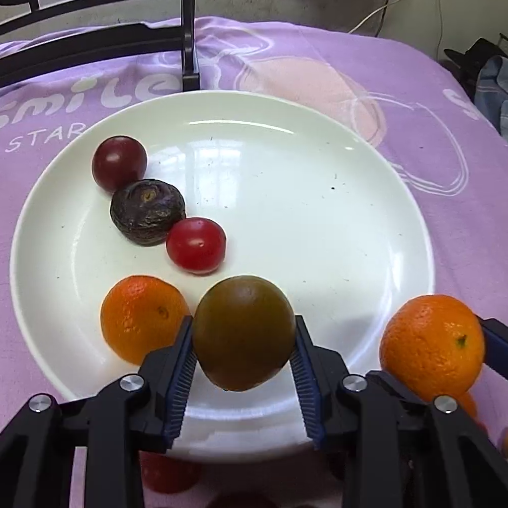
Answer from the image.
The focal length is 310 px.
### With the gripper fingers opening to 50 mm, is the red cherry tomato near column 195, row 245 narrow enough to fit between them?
yes

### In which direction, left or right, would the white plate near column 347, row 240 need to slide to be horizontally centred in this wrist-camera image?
left

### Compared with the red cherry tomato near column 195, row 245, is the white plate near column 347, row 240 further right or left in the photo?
right

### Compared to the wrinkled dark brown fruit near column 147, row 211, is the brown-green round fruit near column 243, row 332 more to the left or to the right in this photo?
right

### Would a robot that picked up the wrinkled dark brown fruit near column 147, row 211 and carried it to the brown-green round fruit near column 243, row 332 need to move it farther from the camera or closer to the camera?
closer

